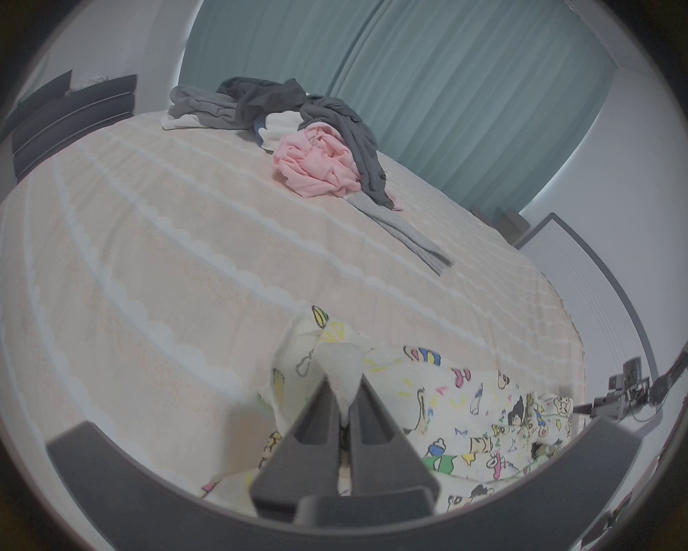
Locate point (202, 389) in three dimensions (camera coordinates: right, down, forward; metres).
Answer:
(-0.089, 0.072, 0.088)

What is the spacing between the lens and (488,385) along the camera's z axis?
16.0cm

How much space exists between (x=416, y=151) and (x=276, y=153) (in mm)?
1261

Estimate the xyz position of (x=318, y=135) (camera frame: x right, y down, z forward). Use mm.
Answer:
(-42, -236, 265)

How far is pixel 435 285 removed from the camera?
0.276 m

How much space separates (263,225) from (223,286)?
91 millimetres

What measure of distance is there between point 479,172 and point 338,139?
1389mm

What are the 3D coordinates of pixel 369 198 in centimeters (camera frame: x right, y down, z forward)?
(4.8, -14.5, 33.3)

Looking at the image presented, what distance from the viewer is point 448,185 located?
1216 millimetres

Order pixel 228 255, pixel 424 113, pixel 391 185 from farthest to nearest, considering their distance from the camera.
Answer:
pixel 424 113 → pixel 391 185 → pixel 228 255

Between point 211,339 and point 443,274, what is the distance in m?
0.346

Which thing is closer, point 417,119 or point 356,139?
point 356,139

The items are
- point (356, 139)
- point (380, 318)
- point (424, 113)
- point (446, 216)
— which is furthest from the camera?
point (424, 113)

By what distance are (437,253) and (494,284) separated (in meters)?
0.278

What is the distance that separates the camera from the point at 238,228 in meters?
0.178

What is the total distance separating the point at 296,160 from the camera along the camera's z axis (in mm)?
256

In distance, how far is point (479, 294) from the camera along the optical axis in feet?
1.111

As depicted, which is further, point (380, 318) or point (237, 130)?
point (237, 130)

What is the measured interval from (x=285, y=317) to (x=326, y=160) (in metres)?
0.253

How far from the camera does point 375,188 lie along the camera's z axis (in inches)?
13.23

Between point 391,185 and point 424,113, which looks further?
point 424,113

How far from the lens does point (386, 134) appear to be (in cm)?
108.0

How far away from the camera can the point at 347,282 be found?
19.9 centimetres
